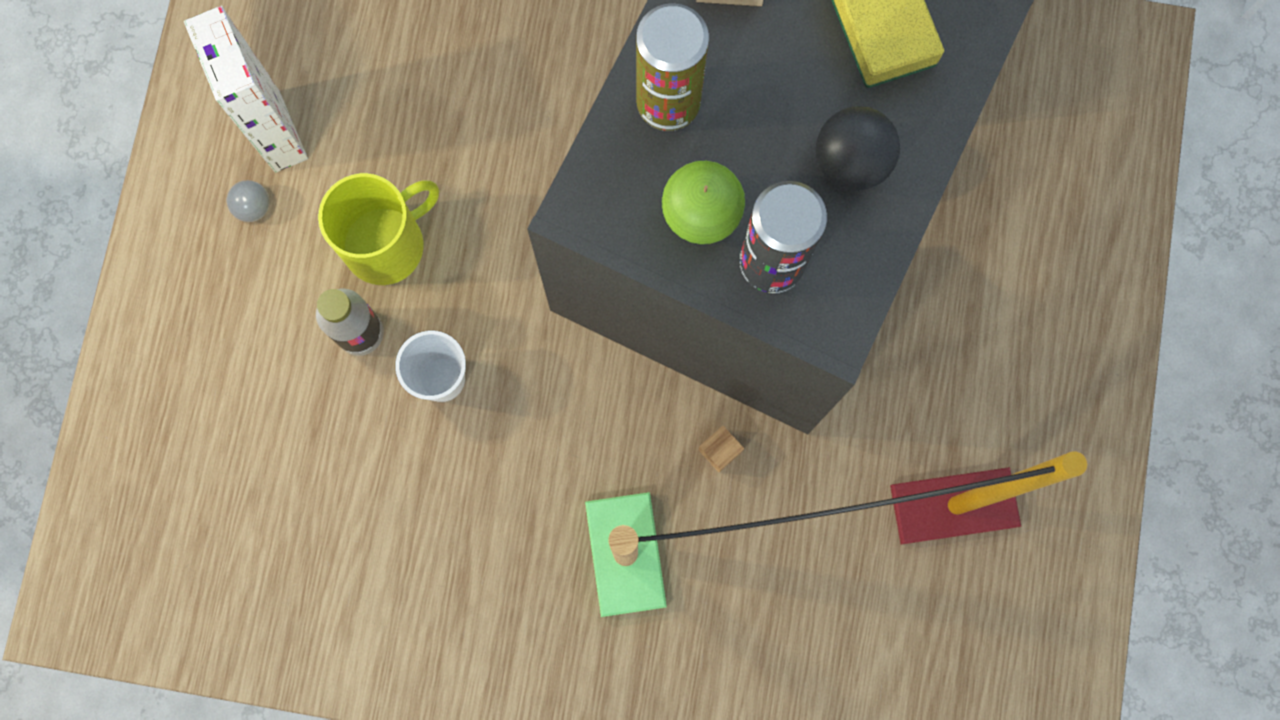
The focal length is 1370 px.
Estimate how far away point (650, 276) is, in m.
1.110
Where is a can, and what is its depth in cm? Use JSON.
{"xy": [782, 236], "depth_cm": 97.8}
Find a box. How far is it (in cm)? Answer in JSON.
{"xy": [245, 89], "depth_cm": 124.4}
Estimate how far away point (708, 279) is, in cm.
111.0
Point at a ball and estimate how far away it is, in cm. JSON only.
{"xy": [857, 148], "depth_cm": 106.3}
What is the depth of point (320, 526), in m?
1.375
